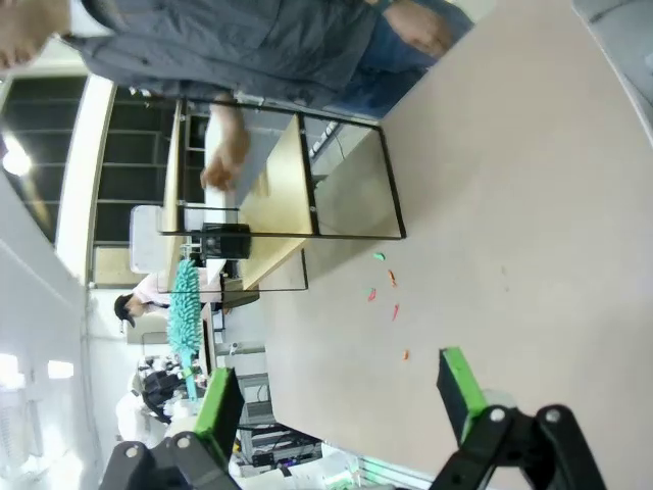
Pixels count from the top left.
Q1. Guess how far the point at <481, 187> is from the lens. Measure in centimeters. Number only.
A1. 43.1

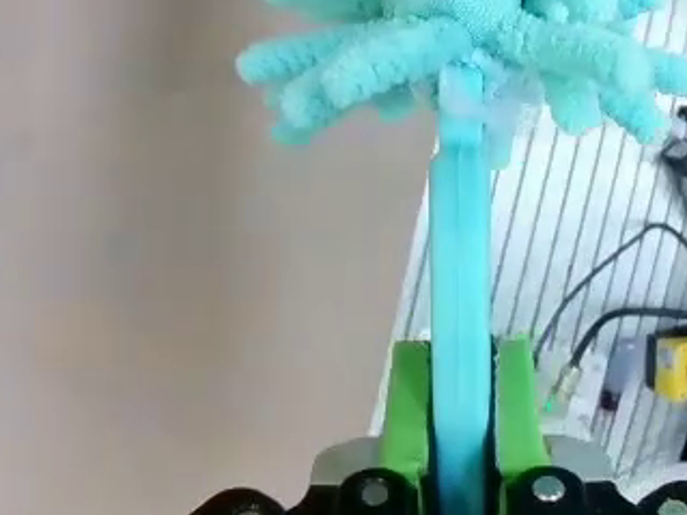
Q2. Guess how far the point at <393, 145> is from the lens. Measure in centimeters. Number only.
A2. 60.8

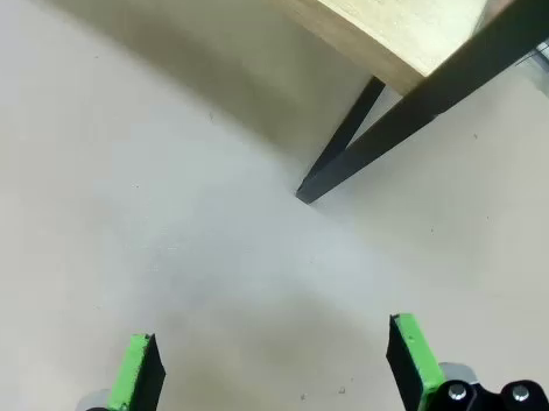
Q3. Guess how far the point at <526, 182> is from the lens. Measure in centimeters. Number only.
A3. 29.6

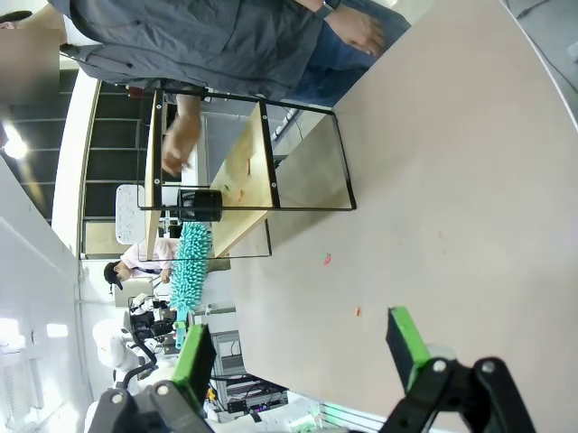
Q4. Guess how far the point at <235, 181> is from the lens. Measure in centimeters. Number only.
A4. 65.7

